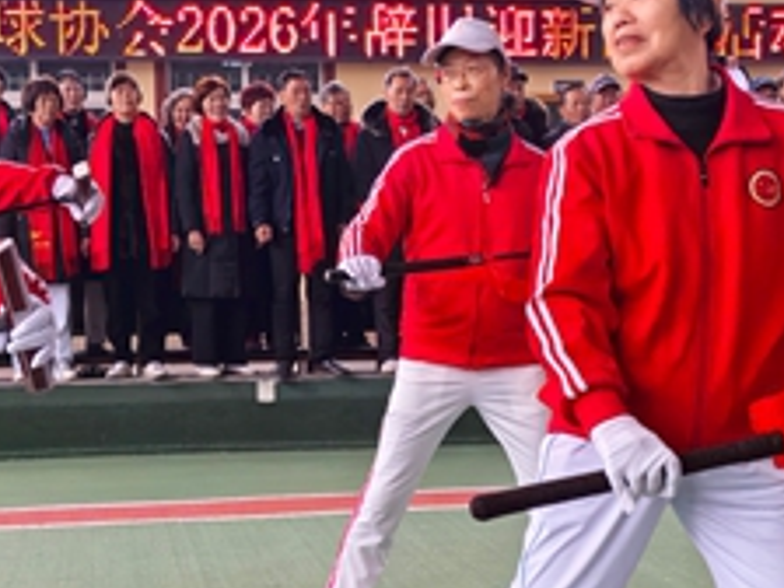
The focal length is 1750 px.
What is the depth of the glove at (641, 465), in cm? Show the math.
Edges: (624, 414), (655, 500)
Real size ≈ 13.4 cm
Apparent size = √((655 - 624)² + (500 - 414)²) = 91 px
Depth = focal length × real size / apparent size = 1750 × 13.4 / 91 = 257.7 cm
